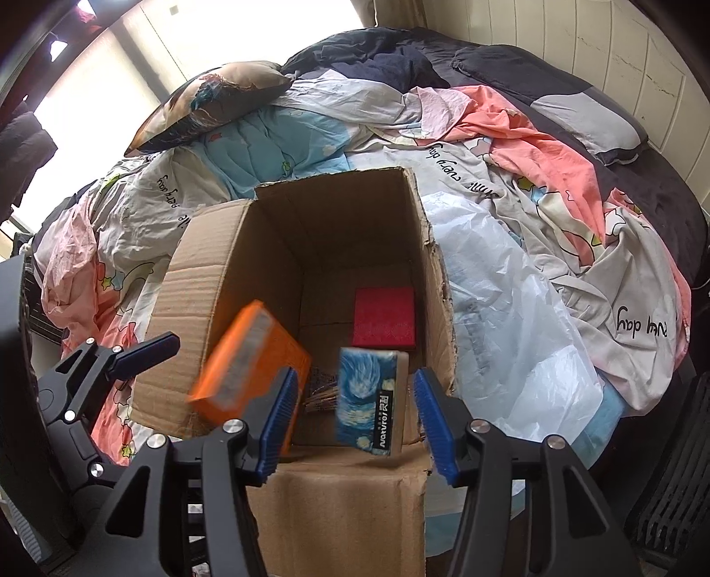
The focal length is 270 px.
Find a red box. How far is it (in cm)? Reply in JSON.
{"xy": [383, 309], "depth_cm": 29.6}
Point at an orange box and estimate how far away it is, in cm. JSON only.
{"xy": [235, 383], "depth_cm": 18.1}
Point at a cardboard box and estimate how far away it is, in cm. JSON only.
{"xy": [344, 511], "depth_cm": 11.7}
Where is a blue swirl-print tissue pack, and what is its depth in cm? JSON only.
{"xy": [383, 425], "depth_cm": 20.0}
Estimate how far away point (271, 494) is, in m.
0.128
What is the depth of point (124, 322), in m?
0.474
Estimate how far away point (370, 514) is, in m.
0.114
